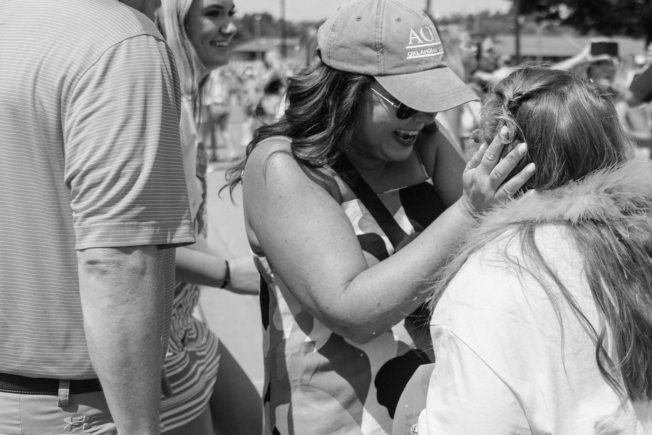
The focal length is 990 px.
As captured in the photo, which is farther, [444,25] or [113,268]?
[444,25]

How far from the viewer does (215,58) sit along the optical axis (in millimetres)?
2977

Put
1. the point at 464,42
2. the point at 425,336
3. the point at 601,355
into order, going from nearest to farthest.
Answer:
the point at 601,355 < the point at 425,336 < the point at 464,42

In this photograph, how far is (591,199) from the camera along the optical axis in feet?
5.04

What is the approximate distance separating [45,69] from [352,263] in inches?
24.7

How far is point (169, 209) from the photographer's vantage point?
1.71 m

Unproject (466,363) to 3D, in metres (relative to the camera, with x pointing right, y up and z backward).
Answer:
(0.21, -0.22, -1.47)

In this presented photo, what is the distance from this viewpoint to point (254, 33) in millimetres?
63383

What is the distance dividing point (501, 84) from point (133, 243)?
2.26 ft

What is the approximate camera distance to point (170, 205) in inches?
67.5

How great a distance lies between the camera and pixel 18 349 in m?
1.77

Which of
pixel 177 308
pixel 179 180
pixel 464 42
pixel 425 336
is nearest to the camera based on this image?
pixel 179 180

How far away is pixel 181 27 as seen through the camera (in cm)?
287

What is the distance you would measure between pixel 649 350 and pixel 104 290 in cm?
89

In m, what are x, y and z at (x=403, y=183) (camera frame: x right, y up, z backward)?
(0.17, 0.07, -2.10)

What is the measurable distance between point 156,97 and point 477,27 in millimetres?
62835

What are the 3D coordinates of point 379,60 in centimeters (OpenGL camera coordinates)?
(11, 31, -193)

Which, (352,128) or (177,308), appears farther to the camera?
(177,308)

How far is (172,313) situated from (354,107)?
0.57 meters

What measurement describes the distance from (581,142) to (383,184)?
1.79 feet

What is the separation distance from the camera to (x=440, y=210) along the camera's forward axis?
216 centimetres

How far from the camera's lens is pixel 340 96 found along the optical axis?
1.97 meters

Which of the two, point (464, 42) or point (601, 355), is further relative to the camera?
point (464, 42)
